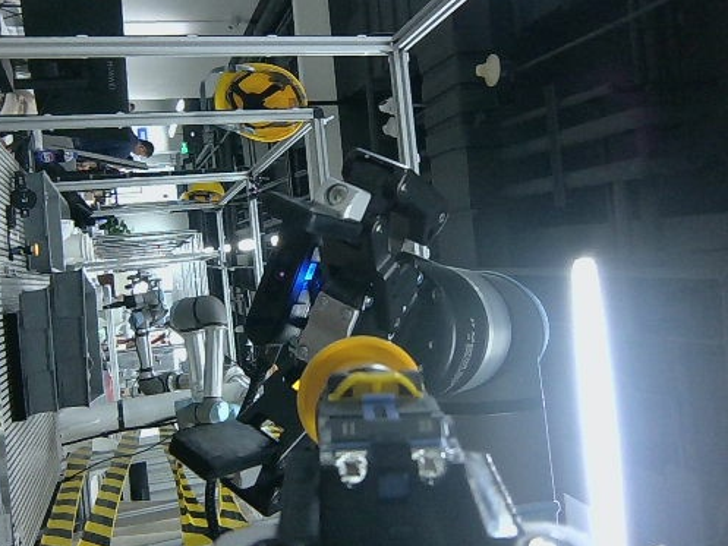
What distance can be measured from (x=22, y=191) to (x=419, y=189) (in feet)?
7.34

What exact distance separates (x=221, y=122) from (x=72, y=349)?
861mm

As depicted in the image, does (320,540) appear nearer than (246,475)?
Yes

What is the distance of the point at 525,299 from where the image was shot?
1.470ft

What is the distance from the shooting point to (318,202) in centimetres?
23.8

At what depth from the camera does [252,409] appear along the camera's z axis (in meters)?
0.28

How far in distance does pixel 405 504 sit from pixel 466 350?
177 millimetres

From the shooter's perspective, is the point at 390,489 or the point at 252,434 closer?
the point at 390,489

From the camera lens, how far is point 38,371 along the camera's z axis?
2.01 meters

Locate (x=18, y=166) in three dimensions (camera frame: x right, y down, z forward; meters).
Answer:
(-1.220, -0.377, 2.329)

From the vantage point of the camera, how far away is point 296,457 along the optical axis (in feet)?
0.51

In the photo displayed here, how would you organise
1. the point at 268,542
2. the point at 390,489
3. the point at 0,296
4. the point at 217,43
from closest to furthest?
1. the point at 268,542
2. the point at 390,489
3. the point at 217,43
4. the point at 0,296

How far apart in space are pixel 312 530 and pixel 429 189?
0.551 feet

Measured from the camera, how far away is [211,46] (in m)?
1.32

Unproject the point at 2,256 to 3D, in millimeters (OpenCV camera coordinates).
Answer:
(-1038, -46, 1902)

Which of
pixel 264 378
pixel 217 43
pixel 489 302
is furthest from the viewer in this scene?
pixel 217 43

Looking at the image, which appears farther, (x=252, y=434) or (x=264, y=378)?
(x=264, y=378)

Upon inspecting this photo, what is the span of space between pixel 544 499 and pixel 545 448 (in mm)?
30

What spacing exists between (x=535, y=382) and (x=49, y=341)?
6.300 feet

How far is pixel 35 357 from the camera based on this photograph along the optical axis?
200.6 centimetres

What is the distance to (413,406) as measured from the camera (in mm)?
159

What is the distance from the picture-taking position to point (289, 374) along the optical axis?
0.28 meters

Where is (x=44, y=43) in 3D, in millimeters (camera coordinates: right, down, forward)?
(-581, -418, 1193)
